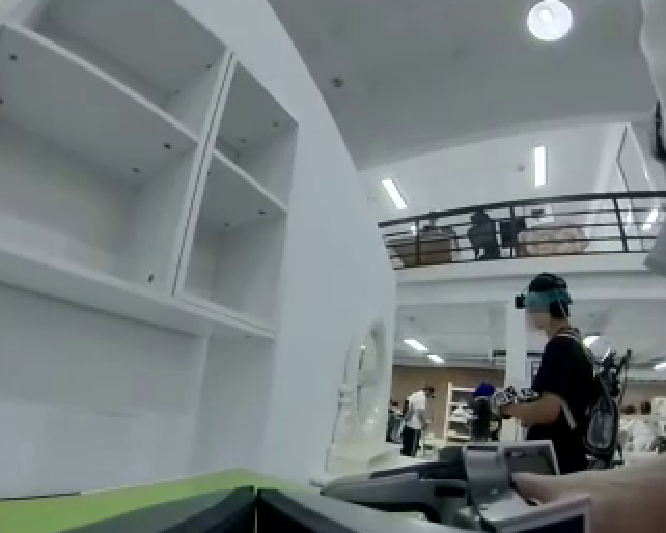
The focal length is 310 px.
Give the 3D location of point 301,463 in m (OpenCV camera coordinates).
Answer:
(-0.098, 0.803, 1.120)

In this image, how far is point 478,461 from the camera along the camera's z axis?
0.184m

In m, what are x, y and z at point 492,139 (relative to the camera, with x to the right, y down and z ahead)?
(2.469, -1.972, 4.787)

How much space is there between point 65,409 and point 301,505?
65.4 centimetres

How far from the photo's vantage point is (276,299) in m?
0.711

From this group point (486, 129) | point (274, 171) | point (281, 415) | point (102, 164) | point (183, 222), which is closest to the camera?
point (183, 222)

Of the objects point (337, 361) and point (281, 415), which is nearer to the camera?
point (281, 415)

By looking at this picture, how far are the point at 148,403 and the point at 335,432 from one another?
3.433 feet

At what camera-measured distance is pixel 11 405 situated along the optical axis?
0.338 metres

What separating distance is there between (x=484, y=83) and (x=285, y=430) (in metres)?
5.282

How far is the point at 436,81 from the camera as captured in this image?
14.910 ft

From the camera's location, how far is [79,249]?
20.40 inches

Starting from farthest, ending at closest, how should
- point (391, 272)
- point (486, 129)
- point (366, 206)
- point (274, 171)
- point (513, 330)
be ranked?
point (486, 129) > point (513, 330) > point (391, 272) > point (366, 206) > point (274, 171)

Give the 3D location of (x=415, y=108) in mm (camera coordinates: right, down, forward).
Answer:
(1314, -2413, 4825)

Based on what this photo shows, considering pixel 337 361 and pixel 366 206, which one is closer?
pixel 337 361

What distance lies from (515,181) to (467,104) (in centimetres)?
136.4

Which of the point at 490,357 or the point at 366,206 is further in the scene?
the point at 490,357

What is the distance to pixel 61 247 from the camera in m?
0.482

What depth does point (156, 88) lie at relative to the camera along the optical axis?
0.723 meters

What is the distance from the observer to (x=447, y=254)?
473.8cm

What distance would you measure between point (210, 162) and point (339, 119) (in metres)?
5.024

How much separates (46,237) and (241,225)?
1.636ft

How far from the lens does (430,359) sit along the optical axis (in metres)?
6.092
